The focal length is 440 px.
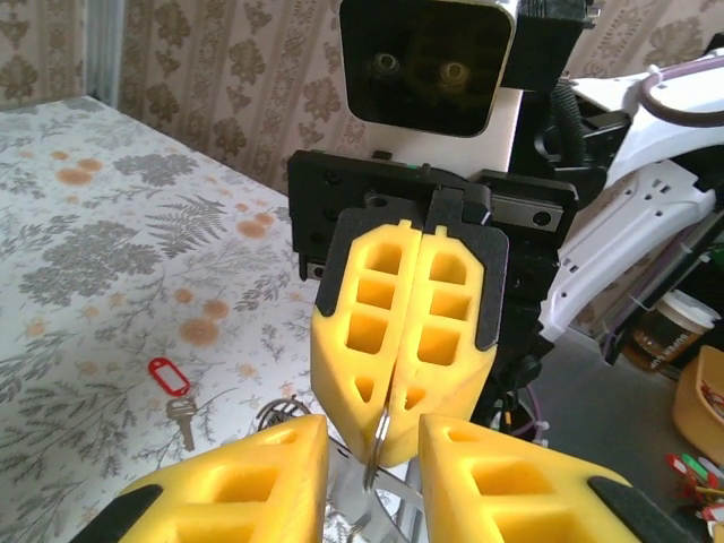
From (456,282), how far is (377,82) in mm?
61

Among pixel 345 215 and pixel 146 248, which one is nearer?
pixel 345 215

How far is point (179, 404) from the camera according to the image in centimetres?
39.6

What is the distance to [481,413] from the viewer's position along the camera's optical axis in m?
0.504

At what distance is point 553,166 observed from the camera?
0.763 ft

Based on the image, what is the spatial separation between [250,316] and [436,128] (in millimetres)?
421

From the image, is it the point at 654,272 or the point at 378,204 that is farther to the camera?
the point at 654,272

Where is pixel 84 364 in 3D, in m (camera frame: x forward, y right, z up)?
(0.390, -0.252, -0.083)

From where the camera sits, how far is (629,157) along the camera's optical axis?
0.956 ft

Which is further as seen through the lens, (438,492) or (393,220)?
(393,220)

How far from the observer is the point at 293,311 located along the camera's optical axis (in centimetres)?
54.7

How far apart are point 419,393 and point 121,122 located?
81.1 centimetres

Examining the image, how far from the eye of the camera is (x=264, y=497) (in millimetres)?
71

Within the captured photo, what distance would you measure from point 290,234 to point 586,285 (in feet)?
1.378

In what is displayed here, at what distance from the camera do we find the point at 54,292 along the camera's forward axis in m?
0.435

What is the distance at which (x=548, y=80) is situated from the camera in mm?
119

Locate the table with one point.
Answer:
(68, 248)

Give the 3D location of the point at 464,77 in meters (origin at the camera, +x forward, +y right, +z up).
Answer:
(0.115, 0.026, 0.051)

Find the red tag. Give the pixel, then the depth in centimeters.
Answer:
[165,376], 41.1 centimeters
